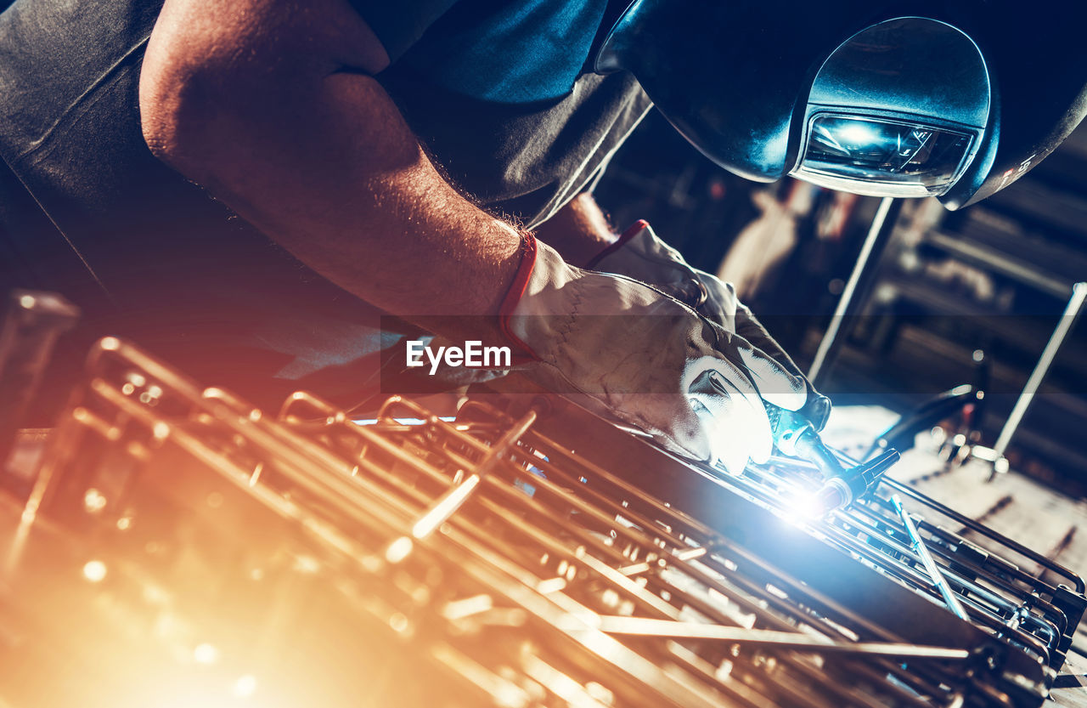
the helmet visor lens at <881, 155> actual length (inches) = 4.3
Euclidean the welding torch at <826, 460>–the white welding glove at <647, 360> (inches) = 5.6
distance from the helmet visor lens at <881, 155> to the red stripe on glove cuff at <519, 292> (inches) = 10.4
